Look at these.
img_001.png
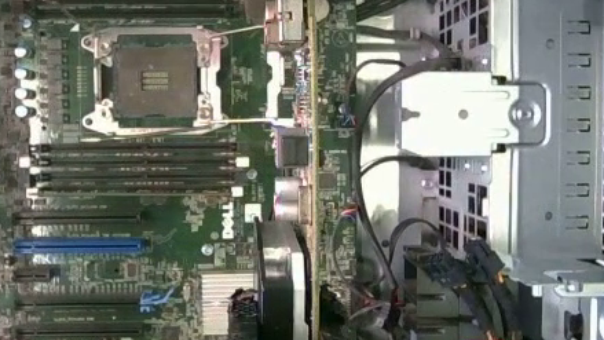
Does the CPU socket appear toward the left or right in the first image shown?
left
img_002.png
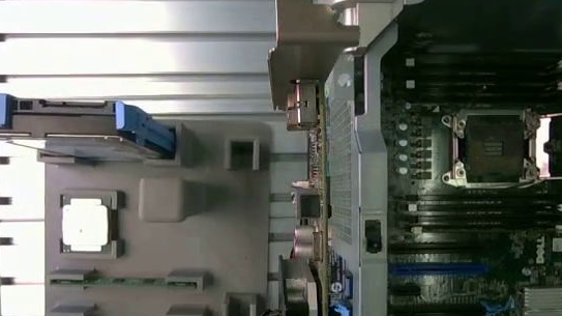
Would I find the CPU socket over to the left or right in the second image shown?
right
